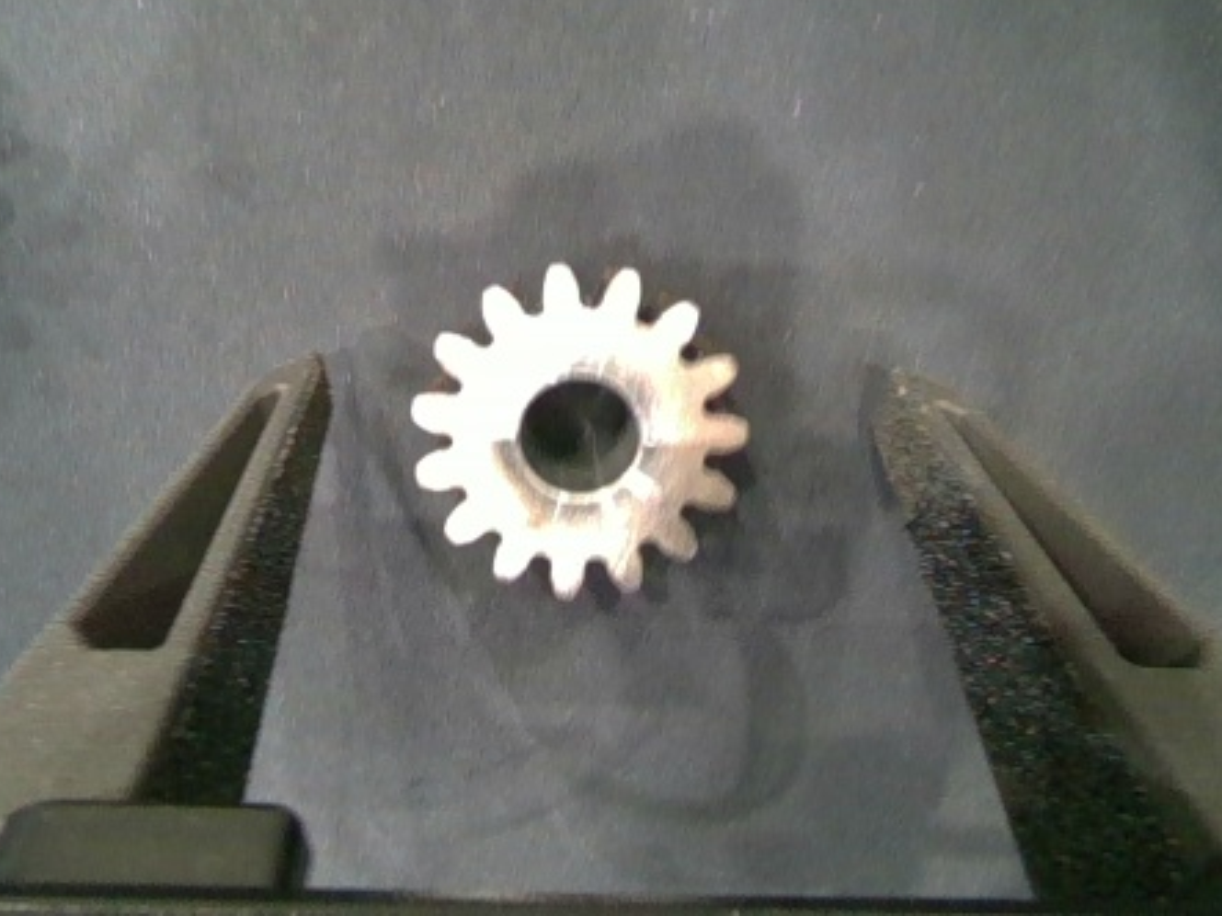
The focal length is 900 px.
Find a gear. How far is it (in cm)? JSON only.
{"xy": [580, 429], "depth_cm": 12.6}
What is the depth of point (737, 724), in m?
0.142
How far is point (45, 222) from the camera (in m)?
0.131
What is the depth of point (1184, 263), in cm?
12.8
